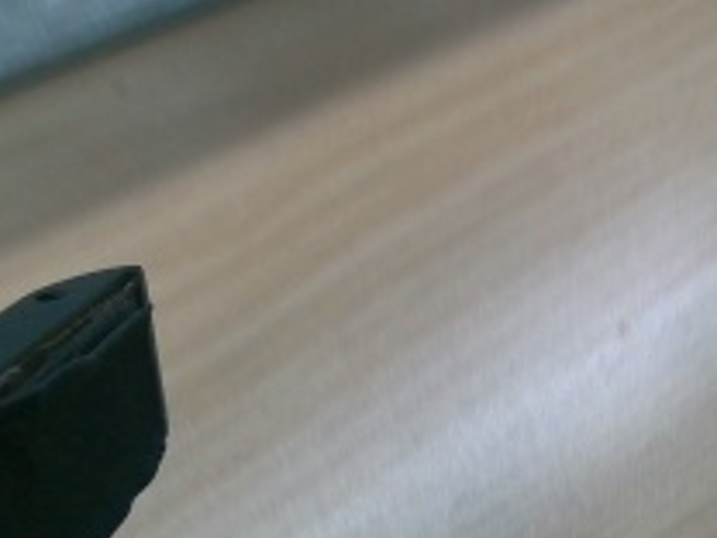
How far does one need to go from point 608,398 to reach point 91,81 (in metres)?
0.160

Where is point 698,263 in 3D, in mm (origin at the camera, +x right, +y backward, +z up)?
(76, -159, 1)

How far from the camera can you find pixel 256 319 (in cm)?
16.7

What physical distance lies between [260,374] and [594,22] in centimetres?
13.6

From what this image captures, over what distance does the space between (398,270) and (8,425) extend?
109 mm

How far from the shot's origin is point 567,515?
0.133 metres

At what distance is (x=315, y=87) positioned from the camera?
20.6 cm

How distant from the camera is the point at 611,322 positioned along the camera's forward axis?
15.4cm

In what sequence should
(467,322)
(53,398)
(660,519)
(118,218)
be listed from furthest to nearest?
(118,218), (467,322), (660,519), (53,398)

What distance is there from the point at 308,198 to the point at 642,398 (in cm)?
9.0

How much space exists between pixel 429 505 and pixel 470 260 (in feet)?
0.184

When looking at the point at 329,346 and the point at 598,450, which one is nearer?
the point at 598,450

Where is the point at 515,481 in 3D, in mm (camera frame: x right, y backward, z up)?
(30, -138, -40)

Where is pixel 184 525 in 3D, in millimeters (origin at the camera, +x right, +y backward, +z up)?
(-32, -143, -48)

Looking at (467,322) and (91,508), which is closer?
(91,508)

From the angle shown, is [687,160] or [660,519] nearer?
[660,519]

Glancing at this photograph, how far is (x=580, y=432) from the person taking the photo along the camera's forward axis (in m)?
0.141

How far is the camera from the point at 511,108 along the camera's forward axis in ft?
0.632

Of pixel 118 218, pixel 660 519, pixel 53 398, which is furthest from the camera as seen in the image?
pixel 118 218

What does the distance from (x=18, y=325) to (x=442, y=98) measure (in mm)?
140

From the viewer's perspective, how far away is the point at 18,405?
69 mm

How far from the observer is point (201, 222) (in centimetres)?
18.4

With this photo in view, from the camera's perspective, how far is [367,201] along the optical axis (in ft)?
0.595
